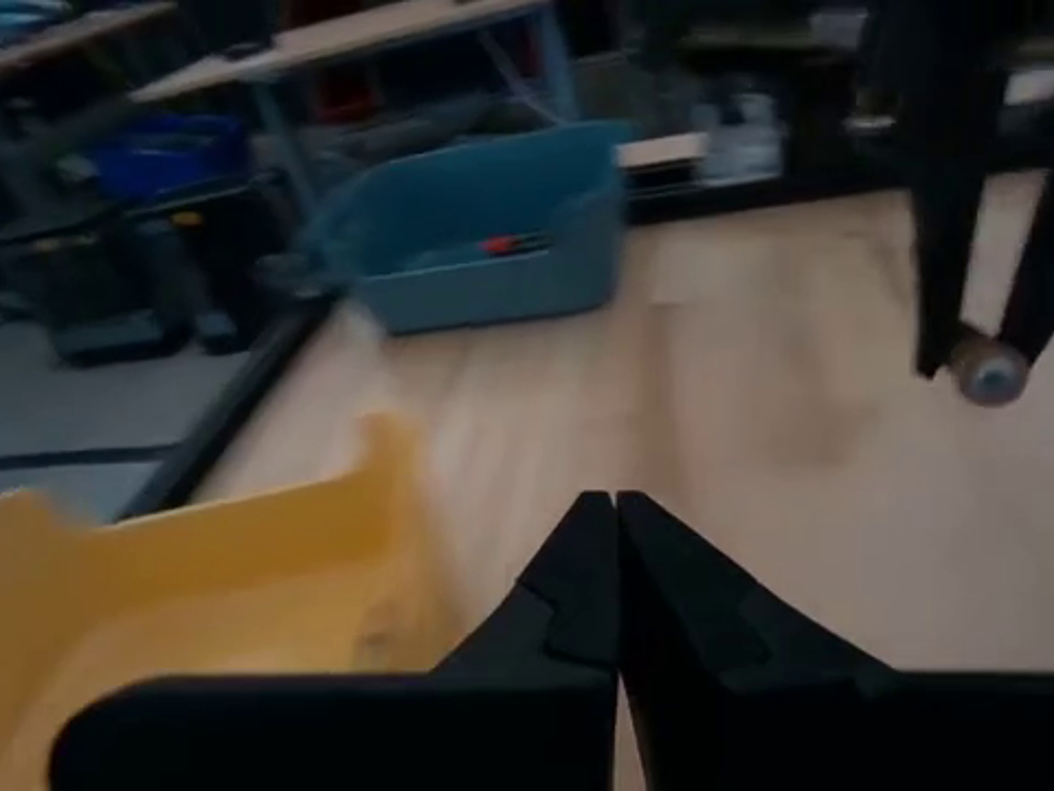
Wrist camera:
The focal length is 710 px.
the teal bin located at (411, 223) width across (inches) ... 7.7
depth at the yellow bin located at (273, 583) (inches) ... 12.5
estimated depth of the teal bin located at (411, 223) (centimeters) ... 55.1
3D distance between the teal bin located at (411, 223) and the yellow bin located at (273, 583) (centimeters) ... 32.1
